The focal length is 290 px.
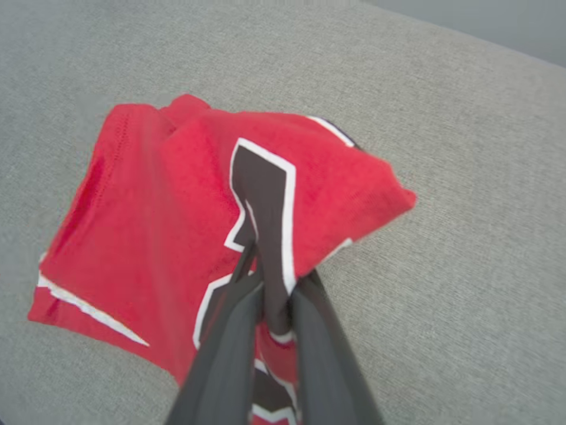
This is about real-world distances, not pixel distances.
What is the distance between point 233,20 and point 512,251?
1.016ft

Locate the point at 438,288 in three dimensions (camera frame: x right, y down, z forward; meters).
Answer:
(0.099, 0.049, 0.191)

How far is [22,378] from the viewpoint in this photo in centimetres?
19.5

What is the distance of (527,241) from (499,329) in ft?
0.210

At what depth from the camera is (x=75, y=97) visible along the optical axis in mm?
258

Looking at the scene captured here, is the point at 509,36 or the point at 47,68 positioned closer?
the point at 47,68

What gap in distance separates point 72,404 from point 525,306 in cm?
30.8

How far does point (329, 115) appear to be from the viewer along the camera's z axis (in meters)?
0.239

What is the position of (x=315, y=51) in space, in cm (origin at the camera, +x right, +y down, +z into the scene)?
(2.9, -14.9, 26.8)

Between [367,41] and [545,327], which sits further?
[367,41]

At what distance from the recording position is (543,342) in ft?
0.590

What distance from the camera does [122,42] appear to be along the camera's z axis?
28.0 cm

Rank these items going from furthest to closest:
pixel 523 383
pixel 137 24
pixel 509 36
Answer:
pixel 509 36 → pixel 137 24 → pixel 523 383

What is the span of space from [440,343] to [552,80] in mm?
258

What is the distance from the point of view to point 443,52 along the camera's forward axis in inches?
10.76

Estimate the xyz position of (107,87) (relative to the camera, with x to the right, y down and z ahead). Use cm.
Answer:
(-16.5, -11.8, 25.9)

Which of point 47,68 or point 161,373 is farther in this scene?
point 47,68

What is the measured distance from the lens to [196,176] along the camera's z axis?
0.394ft

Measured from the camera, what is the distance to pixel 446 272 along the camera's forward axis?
0.638 ft

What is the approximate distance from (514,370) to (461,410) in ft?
0.132

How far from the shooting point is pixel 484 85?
0.255m

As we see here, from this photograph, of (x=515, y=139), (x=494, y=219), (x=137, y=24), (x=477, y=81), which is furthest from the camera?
(x=137, y=24)
